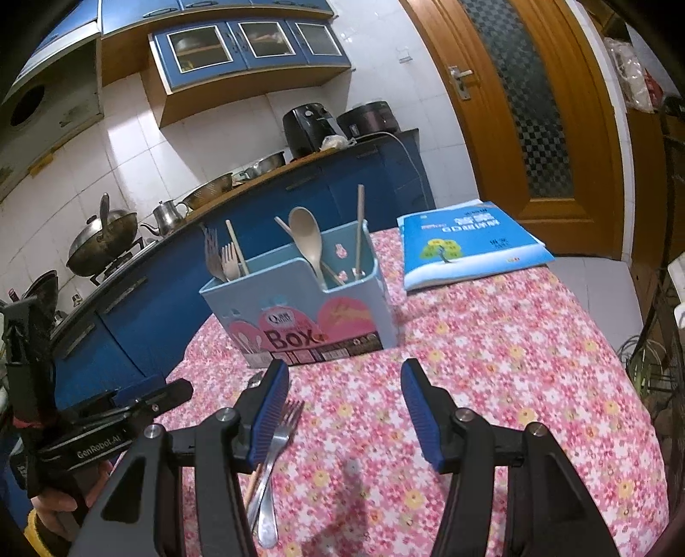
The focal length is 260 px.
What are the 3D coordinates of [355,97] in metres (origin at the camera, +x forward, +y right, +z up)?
(1.280, 0.073, 1.240)

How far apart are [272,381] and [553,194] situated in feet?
4.644

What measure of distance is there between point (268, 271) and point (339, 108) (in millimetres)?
1687

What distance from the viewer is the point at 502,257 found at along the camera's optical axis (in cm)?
27.5

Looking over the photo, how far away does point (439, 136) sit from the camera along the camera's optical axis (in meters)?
1.163

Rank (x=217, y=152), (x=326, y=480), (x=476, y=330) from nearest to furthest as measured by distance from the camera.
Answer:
(x=326, y=480)
(x=476, y=330)
(x=217, y=152)

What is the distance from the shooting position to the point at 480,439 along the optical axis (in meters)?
0.059

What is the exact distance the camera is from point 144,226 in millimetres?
843

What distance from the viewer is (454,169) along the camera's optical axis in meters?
1.238

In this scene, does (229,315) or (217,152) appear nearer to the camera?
(229,315)

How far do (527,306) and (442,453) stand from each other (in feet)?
0.719

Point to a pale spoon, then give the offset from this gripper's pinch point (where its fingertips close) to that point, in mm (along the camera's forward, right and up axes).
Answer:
[306,234], offset (126, -38, 100)

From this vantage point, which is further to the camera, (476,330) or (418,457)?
(476,330)

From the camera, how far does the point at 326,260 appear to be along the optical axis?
0.899 feet

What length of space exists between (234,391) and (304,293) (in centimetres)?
14.9

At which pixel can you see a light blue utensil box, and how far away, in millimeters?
[300,300], 229 millimeters

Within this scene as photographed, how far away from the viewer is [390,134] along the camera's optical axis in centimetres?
105.6

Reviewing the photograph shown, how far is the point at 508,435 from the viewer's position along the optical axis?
6.4cm

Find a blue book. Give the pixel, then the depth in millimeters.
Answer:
[467,242], 337 millimeters

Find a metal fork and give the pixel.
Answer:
[278, 441]

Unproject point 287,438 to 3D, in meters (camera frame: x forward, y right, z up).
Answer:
(0.190, -0.046, -0.115)
